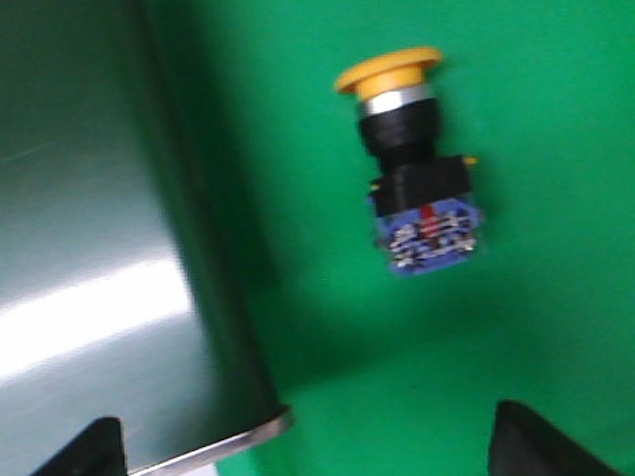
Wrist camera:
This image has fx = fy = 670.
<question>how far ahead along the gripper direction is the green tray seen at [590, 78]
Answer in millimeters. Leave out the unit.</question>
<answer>172</answer>
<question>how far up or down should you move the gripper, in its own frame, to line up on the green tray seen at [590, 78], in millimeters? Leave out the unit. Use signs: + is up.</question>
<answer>51</answer>
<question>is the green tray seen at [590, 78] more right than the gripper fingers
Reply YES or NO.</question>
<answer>YES</answer>
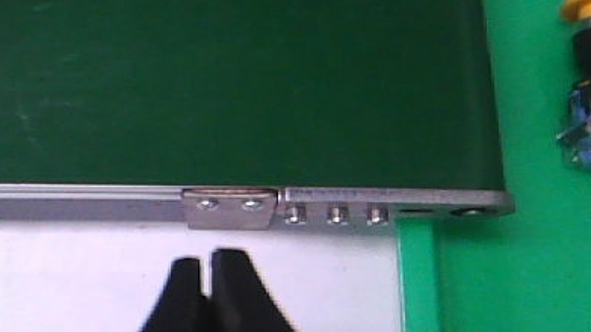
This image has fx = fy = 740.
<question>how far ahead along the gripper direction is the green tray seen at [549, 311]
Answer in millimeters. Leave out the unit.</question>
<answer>158</answer>
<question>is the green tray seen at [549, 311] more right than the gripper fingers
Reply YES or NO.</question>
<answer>YES</answer>
